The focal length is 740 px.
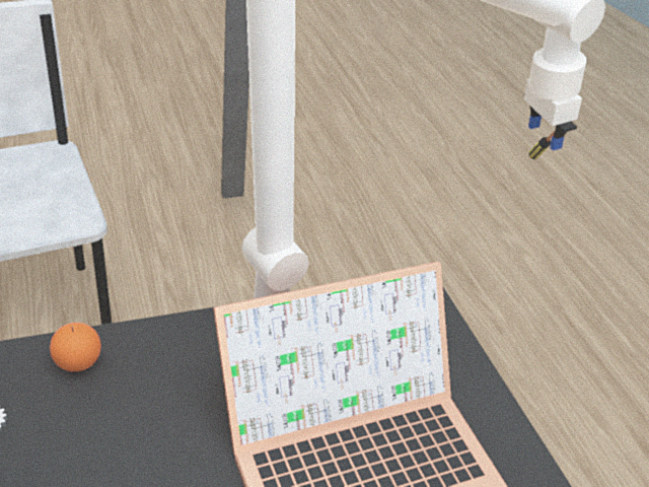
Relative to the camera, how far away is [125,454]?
35.07 inches

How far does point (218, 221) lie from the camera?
8.173 ft

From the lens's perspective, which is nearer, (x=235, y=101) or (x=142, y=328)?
(x=142, y=328)

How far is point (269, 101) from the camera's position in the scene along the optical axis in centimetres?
77.8

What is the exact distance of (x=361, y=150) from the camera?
291.8 centimetres

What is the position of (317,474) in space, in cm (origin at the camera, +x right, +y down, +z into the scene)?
(-0.8, 27.7, 88.8)

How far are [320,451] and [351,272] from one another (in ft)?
4.830

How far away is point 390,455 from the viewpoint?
0.921 m

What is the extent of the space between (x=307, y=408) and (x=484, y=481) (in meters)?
0.230

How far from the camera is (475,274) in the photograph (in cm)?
243.1

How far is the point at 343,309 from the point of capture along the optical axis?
3.026 ft

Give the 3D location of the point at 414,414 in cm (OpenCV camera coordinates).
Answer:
(11.7, 22.3, 97.2)

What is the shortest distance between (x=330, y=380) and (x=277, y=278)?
145mm

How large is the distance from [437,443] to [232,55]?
159.4 centimetres

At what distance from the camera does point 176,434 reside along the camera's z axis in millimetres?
920
